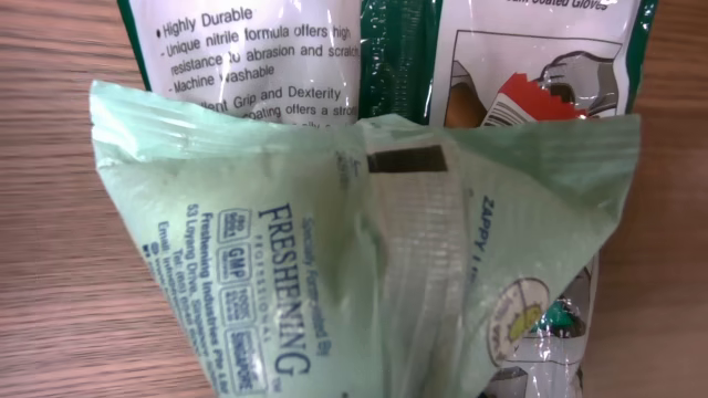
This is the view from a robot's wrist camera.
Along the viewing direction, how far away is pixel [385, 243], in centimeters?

6.7

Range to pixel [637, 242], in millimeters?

135

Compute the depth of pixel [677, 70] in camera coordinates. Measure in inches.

4.8

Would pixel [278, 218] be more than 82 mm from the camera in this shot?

no

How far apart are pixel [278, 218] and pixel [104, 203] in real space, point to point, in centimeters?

6.4

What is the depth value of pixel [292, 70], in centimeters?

8.6

